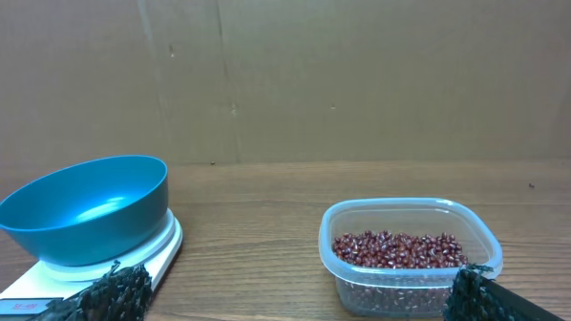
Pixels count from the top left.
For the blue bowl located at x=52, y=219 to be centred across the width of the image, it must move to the right.
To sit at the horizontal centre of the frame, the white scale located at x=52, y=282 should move right.
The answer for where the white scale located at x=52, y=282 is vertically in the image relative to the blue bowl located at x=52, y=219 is down.
